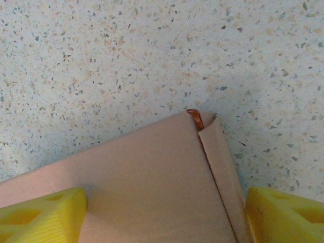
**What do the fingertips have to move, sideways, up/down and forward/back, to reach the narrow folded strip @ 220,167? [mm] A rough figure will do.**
23 mm right, then 18 mm up, then 0 mm back.

